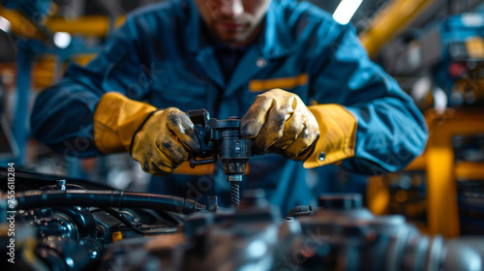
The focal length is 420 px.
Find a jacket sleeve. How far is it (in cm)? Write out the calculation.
Position in the image: (363, 108)
Endpoints: (324, 31), (396, 168)
Apparent size = √((396 − 324)² + (168 − 31)²) = 155 px
Real size ≈ 30.4 cm
Depth = focal length × real size / apparent size = 420 × 30.4 / 155 = 82.4 cm
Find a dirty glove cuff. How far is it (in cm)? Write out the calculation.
Position in the image: (332, 135)
Endpoints: (325, 164), (339, 105)
Apparent size = √((339 − 325)² + (164 − 105)²) = 61 px
Real size ≈ 9.9 cm
Depth = focal length × real size / apparent size = 420 × 9.9 / 61 = 68.2 cm
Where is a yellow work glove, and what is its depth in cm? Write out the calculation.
Position in the image: (144, 133)
Endpoints: (94, 114), (196, 151)
Apparent size = √((196 − 94)² + (151 − 114)²) = 109 px
Real size ≈ 17.3 cm
Depth = focal length × real size / apparent size = 420 × 17.3 / 109 = 66.7 cm
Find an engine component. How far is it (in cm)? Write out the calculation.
Position in the image: (222, 148)
Endpoints: (202, 109), (239, 204)
Apparent size = √((239 − 202)² + (204 − 109)²) = 102 px
Real size ≈ 12.8 cm
Depth = focal length × real size / apparent size = 420 × 12.8 / 102 = 52.7 cm
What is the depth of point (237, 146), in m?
0.52
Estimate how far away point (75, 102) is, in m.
0.83
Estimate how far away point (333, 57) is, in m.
0.88
